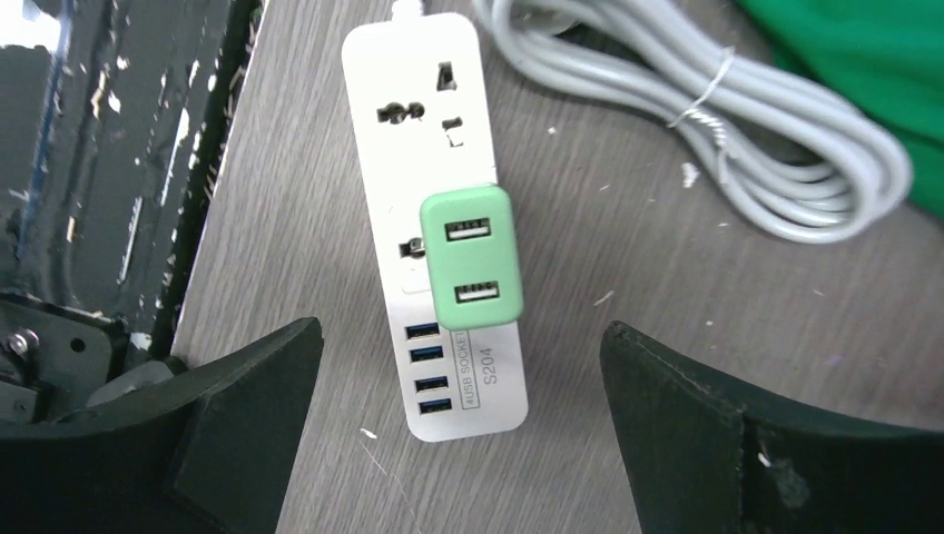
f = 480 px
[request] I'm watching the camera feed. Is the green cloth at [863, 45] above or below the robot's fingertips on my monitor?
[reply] above
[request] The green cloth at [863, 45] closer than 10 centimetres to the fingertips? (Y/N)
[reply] N
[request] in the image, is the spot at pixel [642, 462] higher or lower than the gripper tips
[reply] lower
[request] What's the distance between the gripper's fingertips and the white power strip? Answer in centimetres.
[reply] 9.7 centimetres
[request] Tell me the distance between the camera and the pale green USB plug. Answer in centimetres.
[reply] 13.3 centimetres
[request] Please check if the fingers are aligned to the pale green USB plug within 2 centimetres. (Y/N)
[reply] N
